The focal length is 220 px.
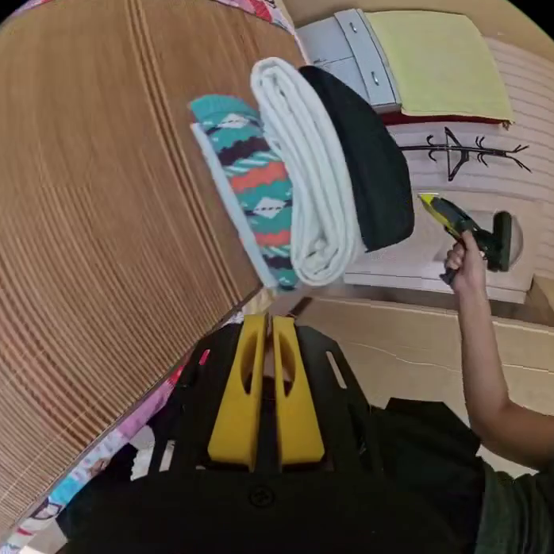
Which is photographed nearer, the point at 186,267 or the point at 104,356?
the point at 104,356

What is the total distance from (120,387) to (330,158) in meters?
0.451

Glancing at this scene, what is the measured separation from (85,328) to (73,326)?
0.018 metres

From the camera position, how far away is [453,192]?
1517 mm

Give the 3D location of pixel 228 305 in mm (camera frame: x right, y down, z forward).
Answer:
(-100, 57, 454)

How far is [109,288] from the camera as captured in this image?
0.266 metres

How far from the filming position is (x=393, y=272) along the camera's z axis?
2.219m

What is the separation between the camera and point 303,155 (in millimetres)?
293

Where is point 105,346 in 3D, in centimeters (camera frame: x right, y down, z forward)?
(-24.7, 8.7, 25.2)

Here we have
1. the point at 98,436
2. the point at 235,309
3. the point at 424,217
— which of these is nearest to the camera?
the point at 98,436

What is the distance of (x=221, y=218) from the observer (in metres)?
0.433

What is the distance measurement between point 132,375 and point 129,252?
0.613ft

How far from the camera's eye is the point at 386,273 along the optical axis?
7.418 feet

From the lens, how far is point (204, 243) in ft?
1.334

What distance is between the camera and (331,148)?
0.926 ft

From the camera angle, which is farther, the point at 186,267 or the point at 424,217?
the point at 424,217

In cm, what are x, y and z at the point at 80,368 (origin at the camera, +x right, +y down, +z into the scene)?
(-27.2, 11.1, 21.6)

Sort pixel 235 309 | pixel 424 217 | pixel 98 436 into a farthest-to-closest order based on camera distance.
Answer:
pixel 424 217 → pixel 235 309 → pixel 98 436

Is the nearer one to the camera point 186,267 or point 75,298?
point 75,298

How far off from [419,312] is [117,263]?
172.4cm

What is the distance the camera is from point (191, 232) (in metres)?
0.383

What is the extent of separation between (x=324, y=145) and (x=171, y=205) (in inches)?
10.02

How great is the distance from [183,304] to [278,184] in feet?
0.826
